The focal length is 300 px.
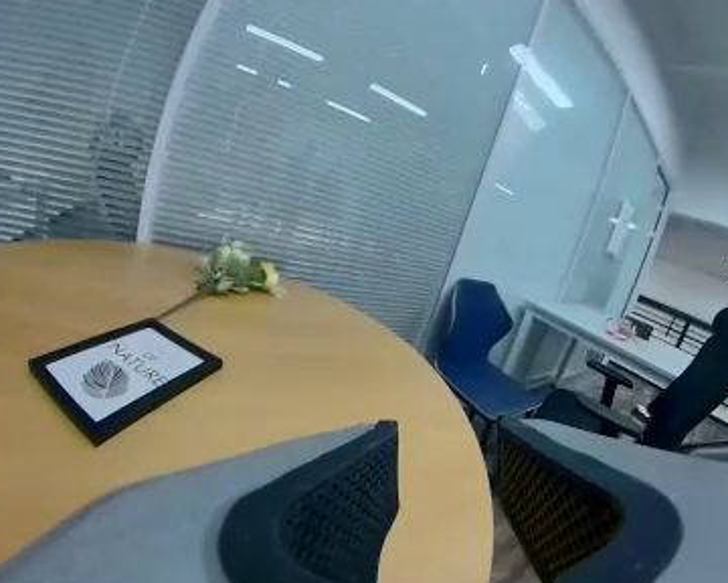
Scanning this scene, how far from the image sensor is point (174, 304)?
0.55m

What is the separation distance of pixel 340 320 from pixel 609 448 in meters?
0.67

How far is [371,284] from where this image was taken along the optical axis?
1143mm

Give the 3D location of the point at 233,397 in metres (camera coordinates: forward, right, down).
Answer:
(0.382, -0.168, 0.134)

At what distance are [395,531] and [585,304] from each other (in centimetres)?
249.4

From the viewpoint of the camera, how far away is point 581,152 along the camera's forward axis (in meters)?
1.35

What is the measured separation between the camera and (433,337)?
1.39 metres

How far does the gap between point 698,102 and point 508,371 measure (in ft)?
12.12

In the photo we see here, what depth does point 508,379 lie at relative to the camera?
1.29m

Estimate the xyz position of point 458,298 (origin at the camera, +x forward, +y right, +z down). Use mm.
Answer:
(1246, 394, 33)

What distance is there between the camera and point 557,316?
1.43m

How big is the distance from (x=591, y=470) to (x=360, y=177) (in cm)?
100.2

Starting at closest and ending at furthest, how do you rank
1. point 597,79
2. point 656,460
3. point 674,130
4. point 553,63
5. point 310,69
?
1. point 656,460
2. point 310,69
3. point 553,63
4. point 597,79
5. point 674,130

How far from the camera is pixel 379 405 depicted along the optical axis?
0.45 meters

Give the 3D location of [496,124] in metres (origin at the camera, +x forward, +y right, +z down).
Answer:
(1.065, 0.522, -0.695)

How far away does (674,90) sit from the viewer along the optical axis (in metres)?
1.55

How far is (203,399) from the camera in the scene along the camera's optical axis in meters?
0.36

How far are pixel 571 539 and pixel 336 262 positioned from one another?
1022 mm

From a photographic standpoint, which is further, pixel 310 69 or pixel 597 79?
pixel 597 79

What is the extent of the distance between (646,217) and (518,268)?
6.986ft

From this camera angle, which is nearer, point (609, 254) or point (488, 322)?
point (488, 322)

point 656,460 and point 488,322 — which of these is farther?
point 488,322

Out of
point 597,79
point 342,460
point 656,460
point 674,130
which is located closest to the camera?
point 656,460
